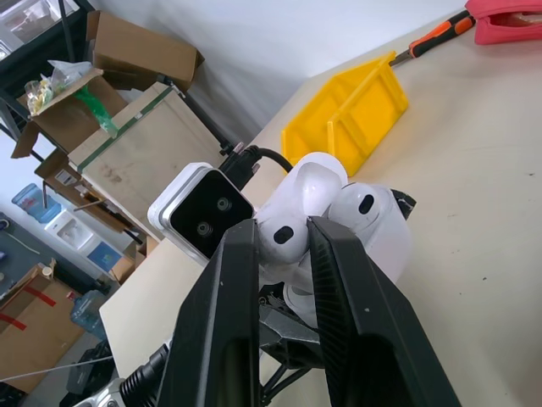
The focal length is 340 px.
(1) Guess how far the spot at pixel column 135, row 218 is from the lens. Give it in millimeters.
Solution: 1064 mm
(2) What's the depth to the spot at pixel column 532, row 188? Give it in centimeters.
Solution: 24.1 cm
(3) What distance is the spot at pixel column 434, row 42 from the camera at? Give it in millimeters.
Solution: 529 mm
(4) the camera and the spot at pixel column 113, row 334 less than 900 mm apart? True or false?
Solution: True
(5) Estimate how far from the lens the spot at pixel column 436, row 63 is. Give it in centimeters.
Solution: 49.2 cm
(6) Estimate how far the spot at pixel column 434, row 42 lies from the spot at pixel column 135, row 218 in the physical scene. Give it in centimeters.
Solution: 92.7 cm
